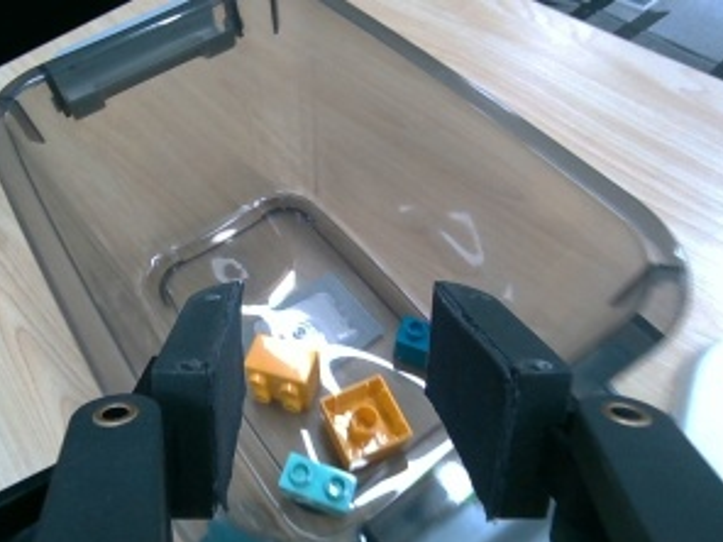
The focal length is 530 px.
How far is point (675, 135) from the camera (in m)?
0.35
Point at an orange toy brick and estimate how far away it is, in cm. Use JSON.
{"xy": [282, 360], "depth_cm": 24.7}
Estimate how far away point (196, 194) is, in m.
0.33
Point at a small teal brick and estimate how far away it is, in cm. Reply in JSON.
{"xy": [318, 484], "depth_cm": 22.7}
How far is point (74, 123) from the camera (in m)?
0.25
